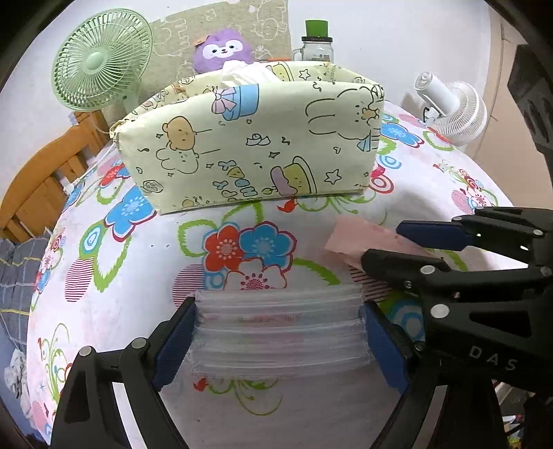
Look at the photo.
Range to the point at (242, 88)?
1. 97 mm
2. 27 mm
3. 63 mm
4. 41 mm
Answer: 1
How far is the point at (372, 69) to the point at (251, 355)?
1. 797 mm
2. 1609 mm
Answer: 1
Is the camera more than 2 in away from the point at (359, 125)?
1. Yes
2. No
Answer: 1
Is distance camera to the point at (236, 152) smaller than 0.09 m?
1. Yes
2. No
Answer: 2
